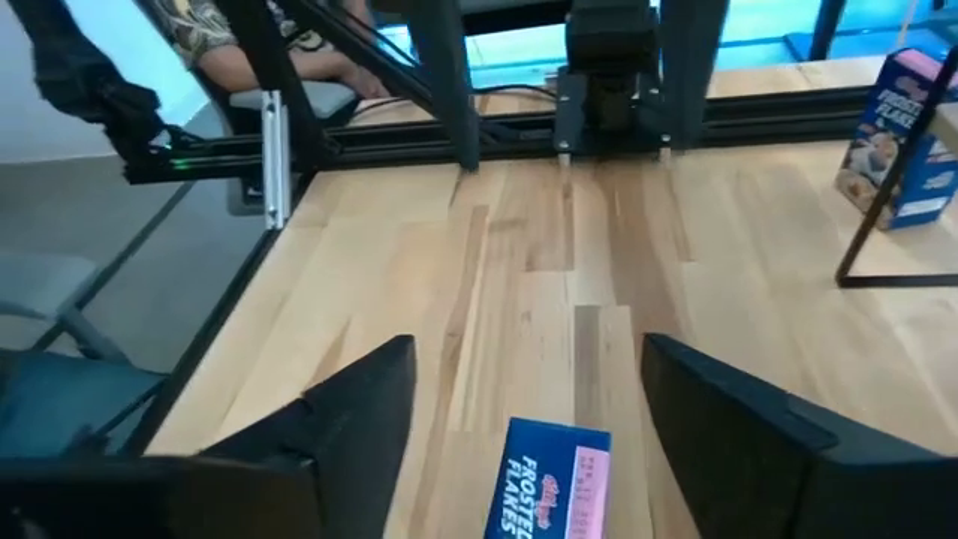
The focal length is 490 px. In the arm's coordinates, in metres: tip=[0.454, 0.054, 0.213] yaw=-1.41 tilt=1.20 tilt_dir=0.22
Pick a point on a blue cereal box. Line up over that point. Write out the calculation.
Blue cereal box: at (554, 466)
Going straight down, the gripper lands at: (557, 519)
Offset right in the picture ~ 0.000 m
Offset up in the picture ~ 0.019 m
Picture right, in the arm's axes = (cos(yaw), sin(yaw)) = (cos(-1.41), sin(-1.41)) = (0.160, -0.987)
Picture up, in the arm's axes = (-sin(yaw), cos(yaw)) = (0.987, 0.160)
Move = offset right * picture right + offset up * picture up = 0.000 * (0.160, -0.987) + 0.019 * (0.987, 0.160) = (0.019, 0.003) m
Target = tip + move = (0.454, 0.054) + (0.019, 0.003) = (0.473, 0.057) m
Distance to move = sqrt(0.019**2 + 0.003**2) = 0.019 m
Lined up before the move (within 0.02 m)? 0.019 < 0.02, so yes
